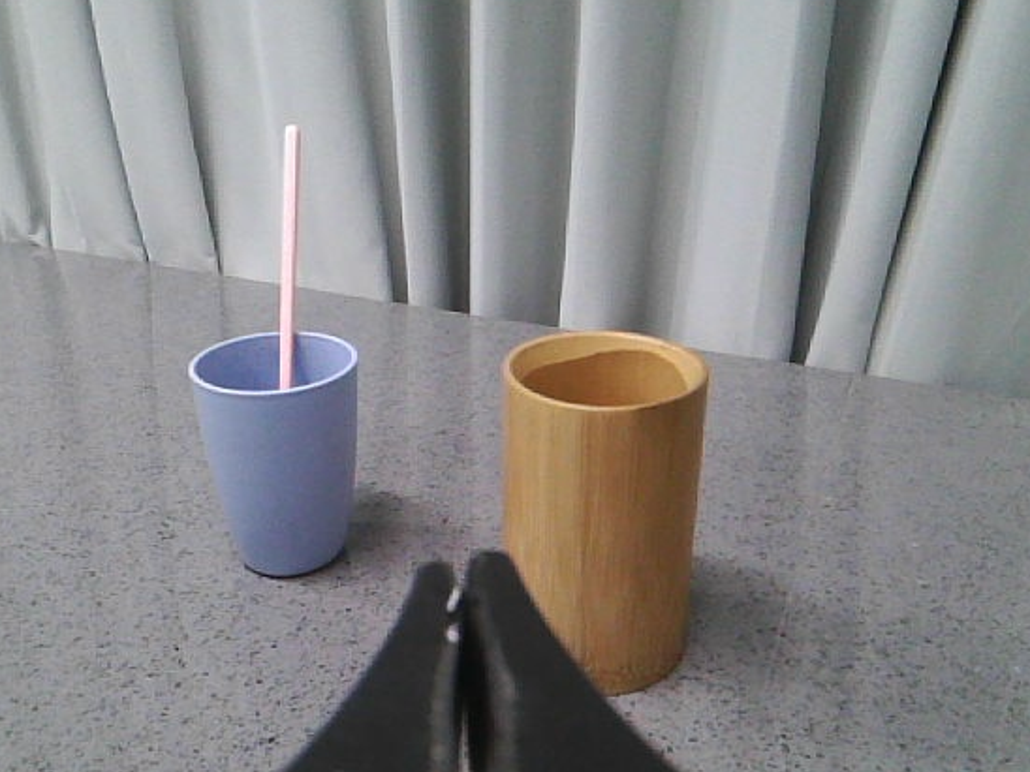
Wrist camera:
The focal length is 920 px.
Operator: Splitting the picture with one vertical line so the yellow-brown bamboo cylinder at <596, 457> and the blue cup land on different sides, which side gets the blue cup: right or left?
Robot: left
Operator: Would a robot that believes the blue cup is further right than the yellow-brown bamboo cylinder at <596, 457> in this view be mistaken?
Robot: yes
